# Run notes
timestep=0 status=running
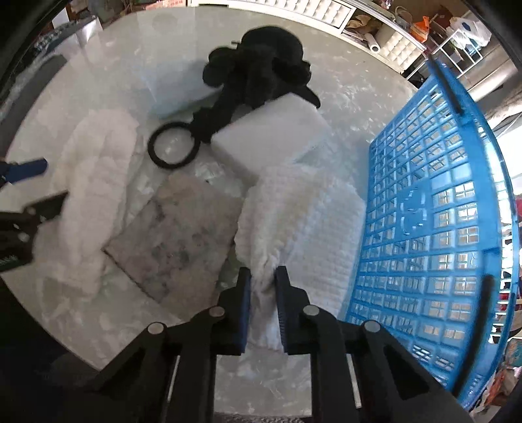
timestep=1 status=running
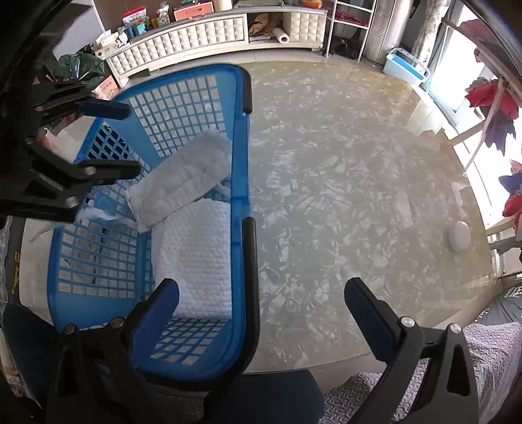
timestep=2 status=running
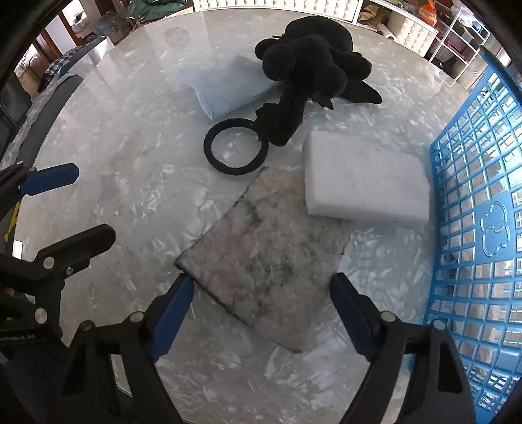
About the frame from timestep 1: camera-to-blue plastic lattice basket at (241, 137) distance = 0.118 metres
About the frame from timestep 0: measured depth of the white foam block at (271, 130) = 0.134 metres
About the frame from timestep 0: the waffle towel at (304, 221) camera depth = 0.114 metres
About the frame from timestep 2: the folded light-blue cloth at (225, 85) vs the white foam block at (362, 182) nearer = The white foam block
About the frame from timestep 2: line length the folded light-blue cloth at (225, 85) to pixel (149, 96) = 0.062 metres
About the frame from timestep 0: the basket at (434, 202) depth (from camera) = 0.084 metres
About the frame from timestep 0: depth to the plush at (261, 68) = 0.108 metres
